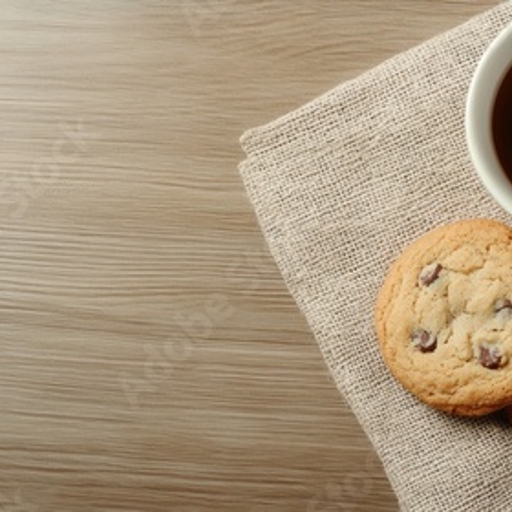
Camera-to-cookie with chocolate chips at (470, 319) range? roughly 58.0 cm
